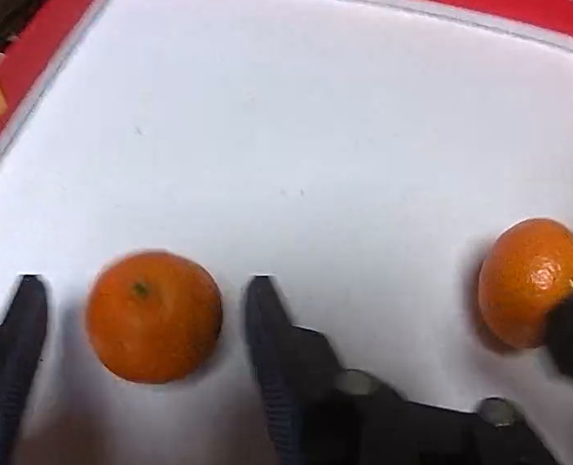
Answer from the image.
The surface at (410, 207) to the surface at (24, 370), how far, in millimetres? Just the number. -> 125
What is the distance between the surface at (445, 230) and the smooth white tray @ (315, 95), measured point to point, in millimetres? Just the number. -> 72
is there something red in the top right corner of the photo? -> yes, there's a red strip across the top right corner.
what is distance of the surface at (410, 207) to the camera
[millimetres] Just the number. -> 166
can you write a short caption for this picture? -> black gripper fingers reach around a small orange citrus fruit on a white surface, with another off to the right.
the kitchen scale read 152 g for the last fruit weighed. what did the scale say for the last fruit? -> it read 152 g.
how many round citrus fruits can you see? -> two
